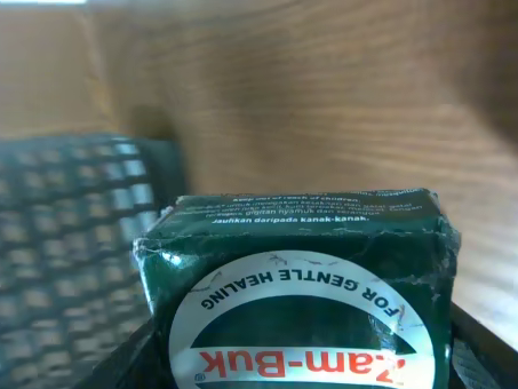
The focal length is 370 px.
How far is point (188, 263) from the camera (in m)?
0.068
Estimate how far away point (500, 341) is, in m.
0.065
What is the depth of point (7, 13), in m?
0.657
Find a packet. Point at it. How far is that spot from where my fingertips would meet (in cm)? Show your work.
Where the fingertips would meet: pixel (289, 334), depth ~ 9.5 cm
Packet: pixel (297, 280), depth ~ 6.7 cm
Ahead = object depth - fingertip depth = 6.7 - 9.5 = -2.8 cm
Right of the fingertips ~ 0.2 cm
Down from the fingertips ~ -2.0 cm
Straight-line distance = sqrt(ahead**2 + right**2 + down**2) = sqrt((-2.8)**2 + 0.2**2 + (-2.0)**2) = 3.4 cm
